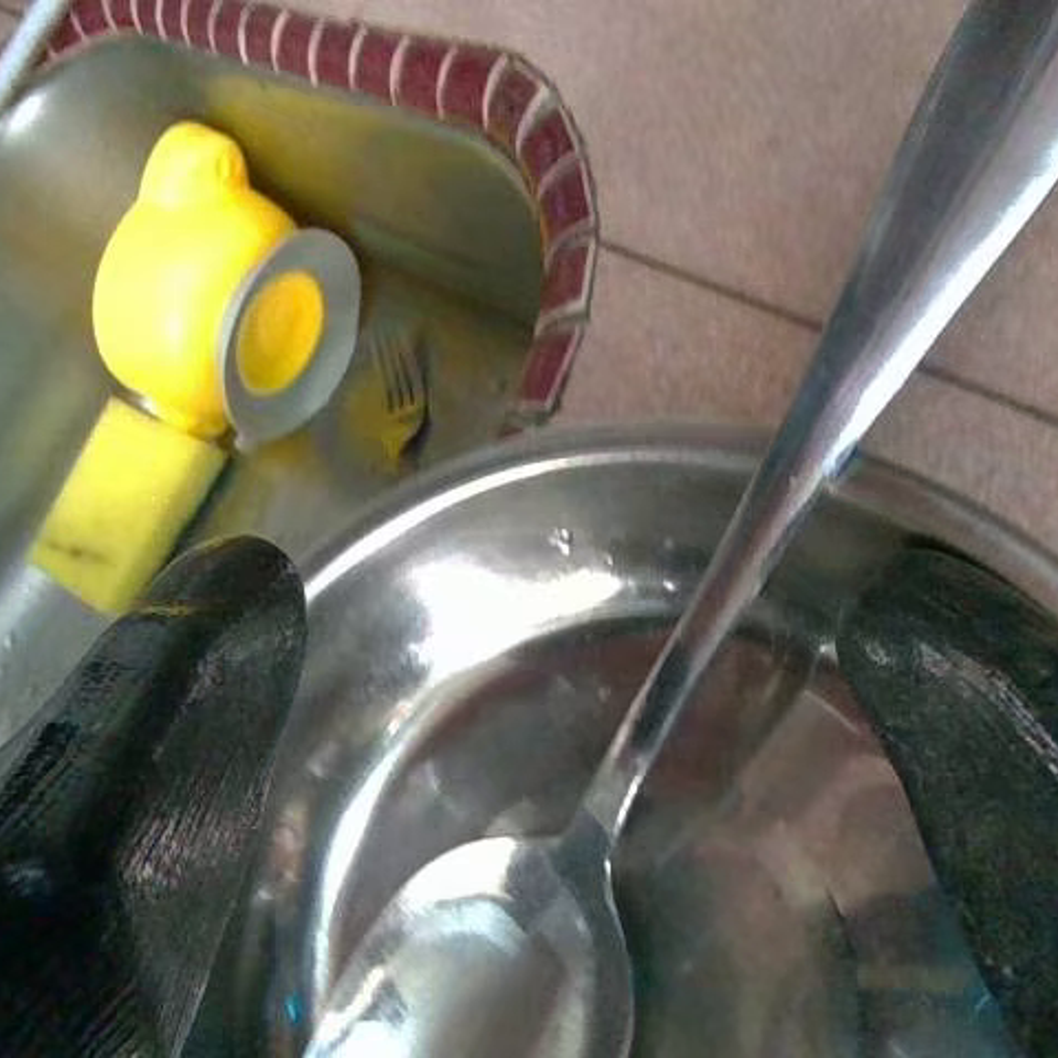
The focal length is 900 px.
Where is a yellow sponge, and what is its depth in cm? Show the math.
Pixel: (139, 479)
Opposite edges: (79, 596), (169, 426)
Size in the image = √((169 − 79)² + (596 − 426)²) = 192 px
Actual size ≈ 8.6 cm
Distance = focal length × actual size ÷ size in the image = 900 × 8.6 ÷ 192 = 40.3 cm
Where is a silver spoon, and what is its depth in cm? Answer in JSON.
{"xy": [497, 953], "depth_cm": 12.9}
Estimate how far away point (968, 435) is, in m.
0.13
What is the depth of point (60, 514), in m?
0.41
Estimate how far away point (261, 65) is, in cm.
27.2
